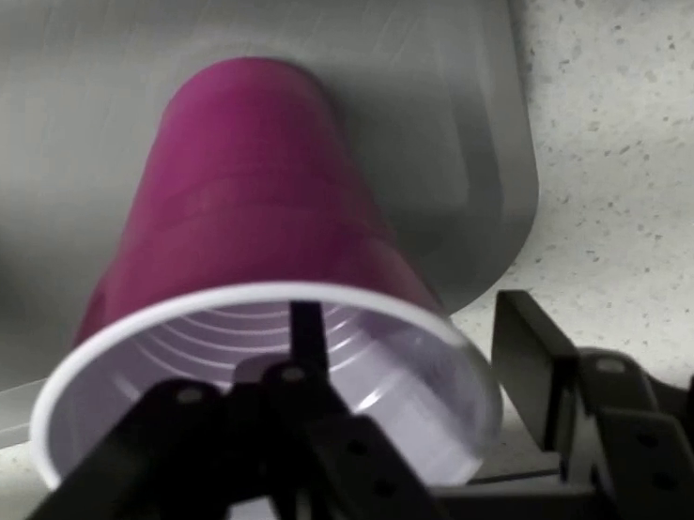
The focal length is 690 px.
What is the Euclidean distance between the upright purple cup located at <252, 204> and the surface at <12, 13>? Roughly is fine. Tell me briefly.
It's about 4 inches.
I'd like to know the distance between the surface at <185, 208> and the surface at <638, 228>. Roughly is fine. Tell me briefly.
~8 inches
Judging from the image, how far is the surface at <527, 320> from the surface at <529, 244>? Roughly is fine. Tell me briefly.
approx 5 inches
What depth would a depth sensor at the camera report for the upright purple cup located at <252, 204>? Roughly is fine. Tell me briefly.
Around 5 inches.
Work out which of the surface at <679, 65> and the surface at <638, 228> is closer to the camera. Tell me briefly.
The surface at <679, 65> is the nearer one.
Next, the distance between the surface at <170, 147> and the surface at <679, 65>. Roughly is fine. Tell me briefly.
Roughly 7 inches.
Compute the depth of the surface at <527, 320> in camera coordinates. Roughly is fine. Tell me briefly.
6 inches, roughly.
